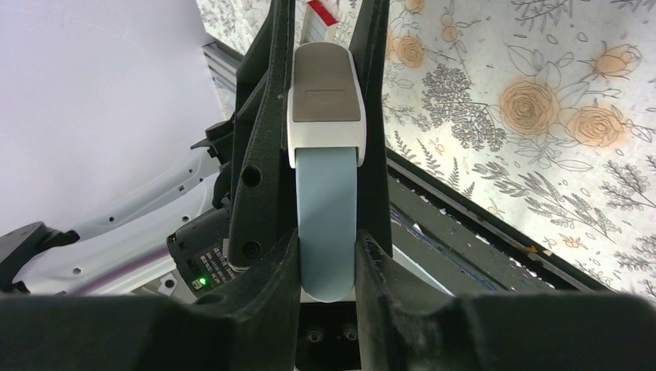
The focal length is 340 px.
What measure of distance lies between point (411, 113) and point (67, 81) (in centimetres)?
63.1

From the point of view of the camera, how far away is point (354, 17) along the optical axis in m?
0.32

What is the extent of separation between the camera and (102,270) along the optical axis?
27.4 centimetres

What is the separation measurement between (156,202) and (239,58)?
330mm

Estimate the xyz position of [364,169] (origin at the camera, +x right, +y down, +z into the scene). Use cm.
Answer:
(1.6, -0.7, 14.7)

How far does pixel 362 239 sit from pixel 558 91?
0.18 metres

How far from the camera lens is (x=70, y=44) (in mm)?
583

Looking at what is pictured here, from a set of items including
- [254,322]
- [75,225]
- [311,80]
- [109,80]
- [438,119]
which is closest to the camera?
[254,322]

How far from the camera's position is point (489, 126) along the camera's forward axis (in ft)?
0.85

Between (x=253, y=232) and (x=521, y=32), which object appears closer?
(x=253, y=232)

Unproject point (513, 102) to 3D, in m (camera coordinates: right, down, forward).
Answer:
(0.131, -0.059, 0.236)

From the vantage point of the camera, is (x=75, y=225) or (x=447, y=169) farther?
(x=75, y=225)

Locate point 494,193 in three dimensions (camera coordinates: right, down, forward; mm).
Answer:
(145, 7, 290)

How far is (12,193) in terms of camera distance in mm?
640

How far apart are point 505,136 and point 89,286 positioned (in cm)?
35.2

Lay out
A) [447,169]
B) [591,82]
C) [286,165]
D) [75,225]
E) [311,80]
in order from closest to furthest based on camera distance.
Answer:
[311,80] < [286,165] < [591,82] < [447,169] < [75,225]

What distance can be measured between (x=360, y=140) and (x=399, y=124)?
0.24 metres

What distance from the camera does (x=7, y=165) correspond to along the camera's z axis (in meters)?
0.61

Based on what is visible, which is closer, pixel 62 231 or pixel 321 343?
pixel 321 343

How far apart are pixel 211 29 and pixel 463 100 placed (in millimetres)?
532

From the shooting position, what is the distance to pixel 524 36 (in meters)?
0.21

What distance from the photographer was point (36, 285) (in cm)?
26.1

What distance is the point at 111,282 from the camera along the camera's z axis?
27.9cm
